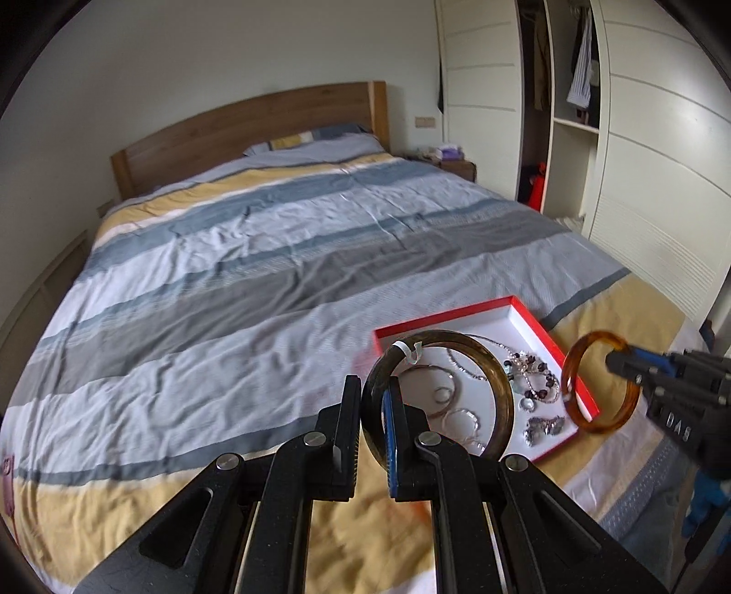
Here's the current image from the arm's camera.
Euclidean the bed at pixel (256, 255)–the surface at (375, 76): 1.67 m
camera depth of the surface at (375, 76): 1.38 m
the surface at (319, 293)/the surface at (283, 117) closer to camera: the surface at (319, 293)
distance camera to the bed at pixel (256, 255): 0.58 m
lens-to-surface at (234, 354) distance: 0.35 m
